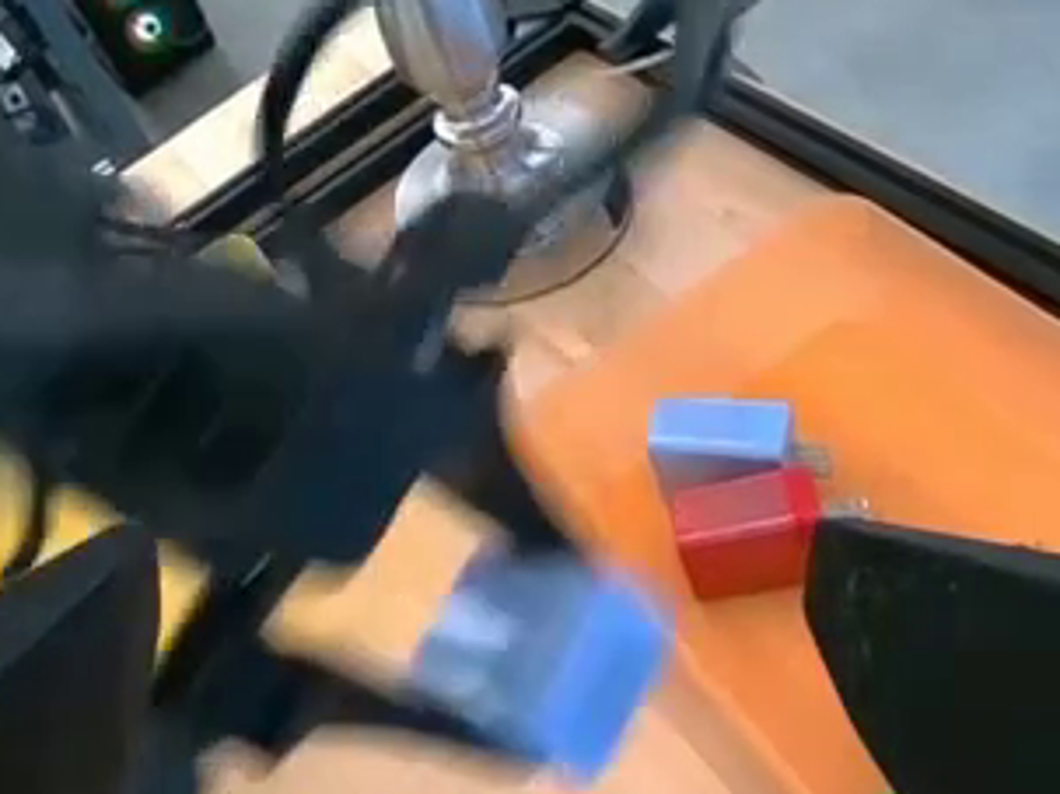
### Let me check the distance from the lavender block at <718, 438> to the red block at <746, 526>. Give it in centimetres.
4.2

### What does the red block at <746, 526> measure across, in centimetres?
5.2

